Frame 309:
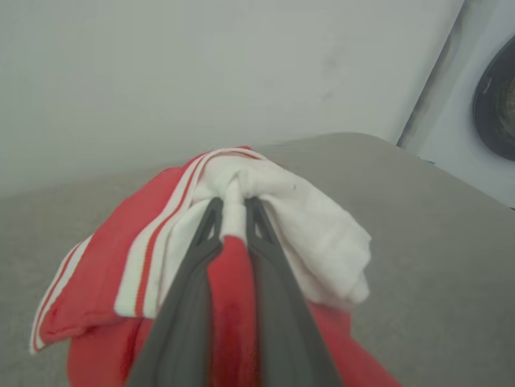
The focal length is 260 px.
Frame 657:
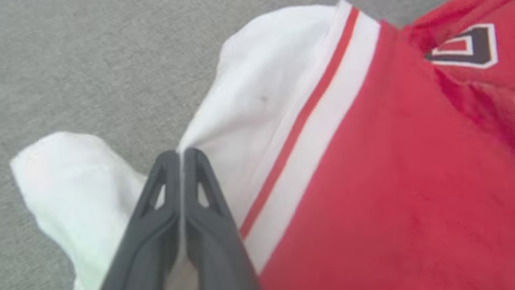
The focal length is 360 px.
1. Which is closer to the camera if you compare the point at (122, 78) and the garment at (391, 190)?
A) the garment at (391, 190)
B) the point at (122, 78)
A
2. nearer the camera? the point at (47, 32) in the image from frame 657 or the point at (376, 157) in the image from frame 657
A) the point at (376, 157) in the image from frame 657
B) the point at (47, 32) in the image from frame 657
A
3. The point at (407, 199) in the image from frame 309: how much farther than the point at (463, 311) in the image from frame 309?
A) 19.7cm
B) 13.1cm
B
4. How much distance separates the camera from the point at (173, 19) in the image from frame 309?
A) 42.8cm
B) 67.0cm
A
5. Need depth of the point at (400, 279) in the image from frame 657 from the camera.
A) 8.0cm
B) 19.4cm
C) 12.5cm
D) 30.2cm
C
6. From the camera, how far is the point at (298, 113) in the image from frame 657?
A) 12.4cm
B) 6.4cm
A
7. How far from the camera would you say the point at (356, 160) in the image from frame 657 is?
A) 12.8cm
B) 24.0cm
A
